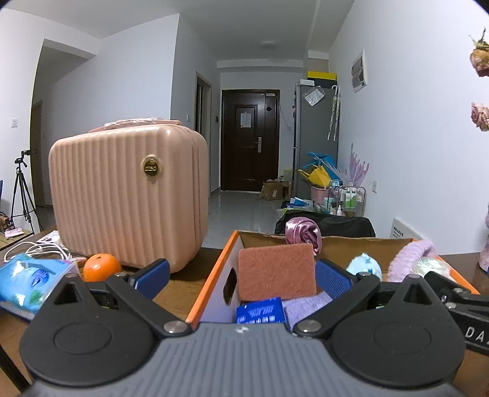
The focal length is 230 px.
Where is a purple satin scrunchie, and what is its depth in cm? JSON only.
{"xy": [303, 234], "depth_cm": 31.2}
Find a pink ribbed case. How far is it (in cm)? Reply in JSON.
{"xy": [128, 195], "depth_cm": 31.0}
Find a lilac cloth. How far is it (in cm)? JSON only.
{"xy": [306, 305], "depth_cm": 23.5}
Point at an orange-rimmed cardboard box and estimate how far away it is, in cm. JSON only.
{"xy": [214, 275], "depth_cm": 23.7}
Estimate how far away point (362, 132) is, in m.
1.828
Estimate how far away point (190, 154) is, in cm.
32.3
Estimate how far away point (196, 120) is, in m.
3.422
